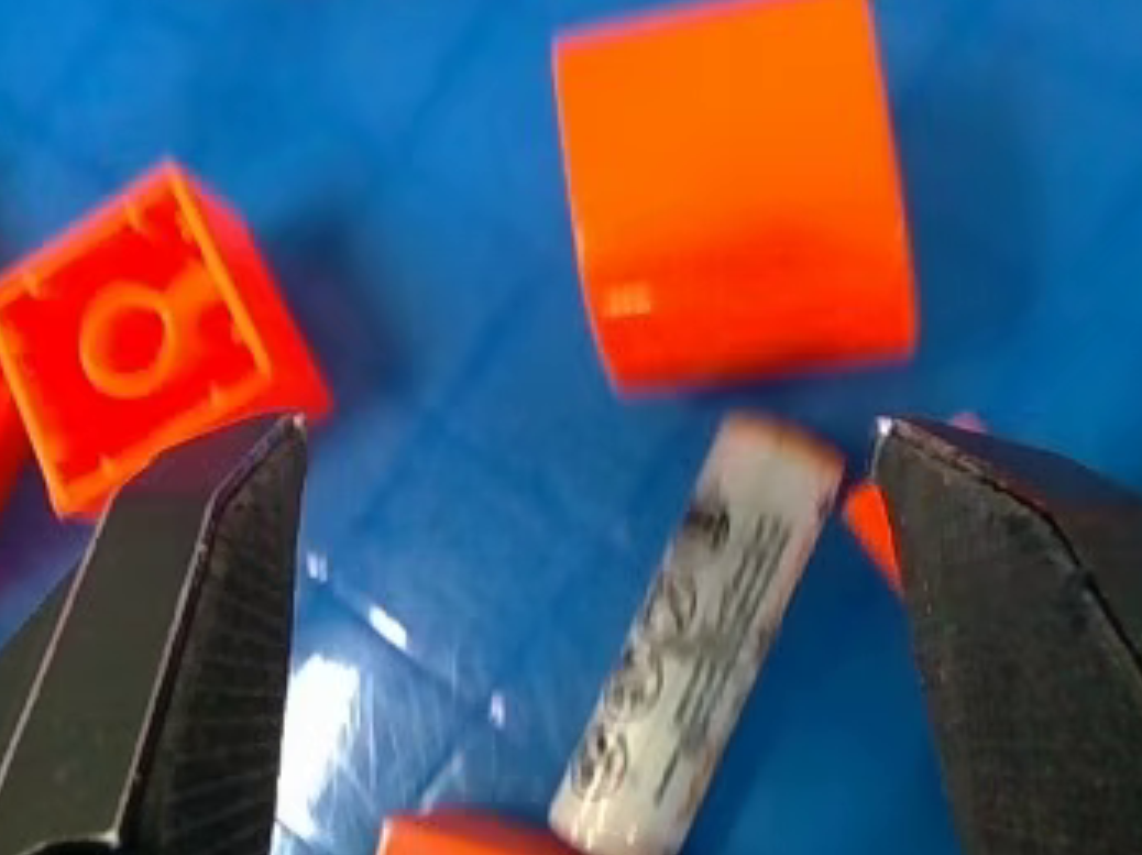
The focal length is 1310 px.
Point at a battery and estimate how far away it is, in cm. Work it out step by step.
Location: (628, 800)
Opposite edges: (634, 617), (758, 672)
Size in the image = √((758 - 634)² + (672 - 617)²) = 136 px
Actual size ≈ 1.4 cm
Distance = focal length × actual size / size in the image = 1310 × 1.4 / 136 = 13.5 cm
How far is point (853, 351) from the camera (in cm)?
13.8
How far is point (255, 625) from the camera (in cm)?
8.1
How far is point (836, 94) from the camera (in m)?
0.13
